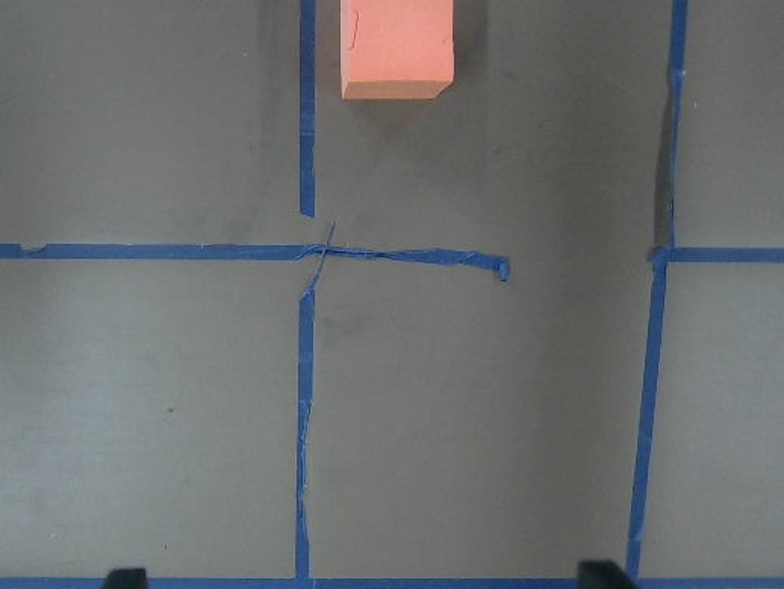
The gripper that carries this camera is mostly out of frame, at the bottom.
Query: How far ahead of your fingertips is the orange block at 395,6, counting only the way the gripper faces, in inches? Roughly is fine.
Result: 10 in.
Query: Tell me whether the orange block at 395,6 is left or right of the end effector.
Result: Right.
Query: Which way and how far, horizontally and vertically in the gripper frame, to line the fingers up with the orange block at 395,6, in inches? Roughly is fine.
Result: 1 in to the right, then 8 in up.
